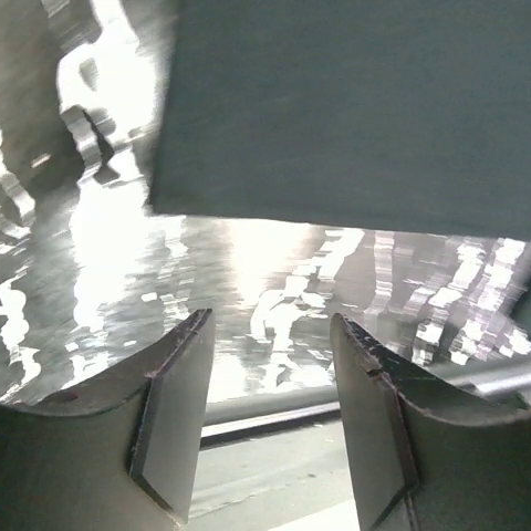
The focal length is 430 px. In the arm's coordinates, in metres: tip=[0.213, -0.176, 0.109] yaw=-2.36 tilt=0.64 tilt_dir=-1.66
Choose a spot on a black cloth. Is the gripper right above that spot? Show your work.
Black cloth: at (443, 116)
Where the gripper would land: (180, 230)
Offset right in the image ≈ 0.179 m
Offset up in the image ≈ 0.048 m
Image right, in the arm's axes = (cos(yaw), sin(yaw)) = (cos(-2.36), sin(-2.36)) = (-0.710, -0.704)
Image up, in the arm's axes = (-sin(yaw), cos(yaw)) = (0.704, -0.710)
Move = offset right × image right + offset up × image up = 0.179 × (-0.710, -0.704) + 0.048 × (0.704, -0.710) = (-0.093, -0.160) m
New position = tip + move = (0.213, -0.176) + (-0.093, -0.160) = (0.120, -0.336) m
Distance to move = √((-0.093)² + (-0.160)²) = 0.185 m
Lined up (within 0.02 m)? 0.185 ≥ 0.02, so no
